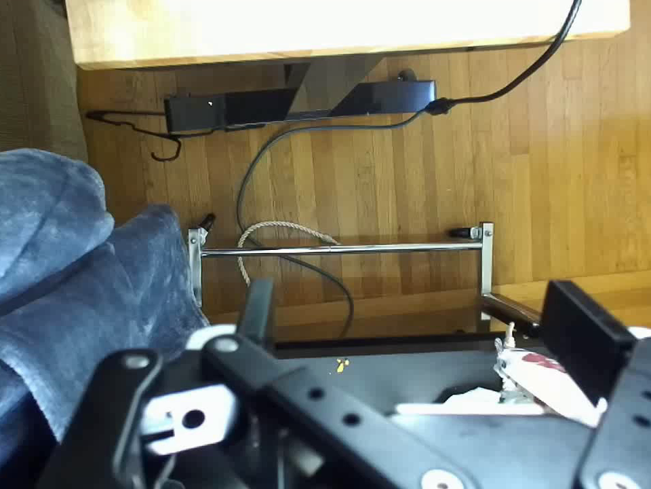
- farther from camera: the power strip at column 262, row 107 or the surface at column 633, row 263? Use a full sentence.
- Between the power strip at column 262, row 107 and the surface at column 633, row 263, the object deeper in the scene is the surface at column 633, row 263.
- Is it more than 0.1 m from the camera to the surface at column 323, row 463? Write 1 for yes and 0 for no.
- 0
